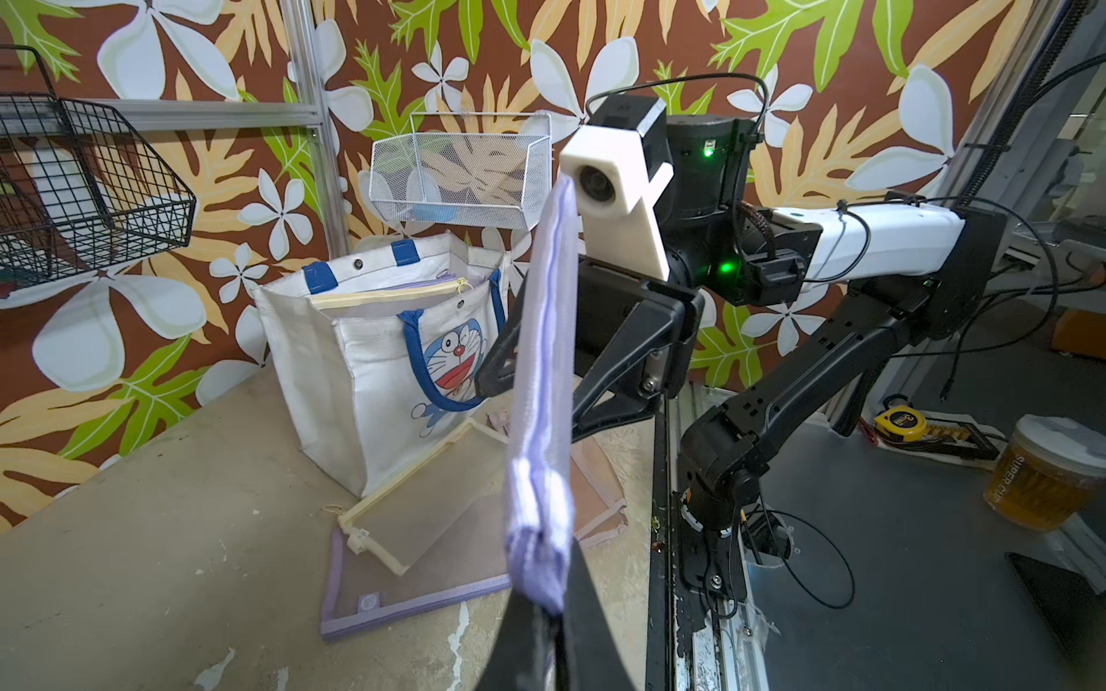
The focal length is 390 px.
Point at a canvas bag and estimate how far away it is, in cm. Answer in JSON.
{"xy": [378, 365], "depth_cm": 44.5}
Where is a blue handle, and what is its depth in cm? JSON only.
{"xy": [416, 356], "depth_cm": 44.4}
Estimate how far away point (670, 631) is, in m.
0.40
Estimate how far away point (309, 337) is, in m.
0.45
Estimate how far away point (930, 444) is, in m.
0.63
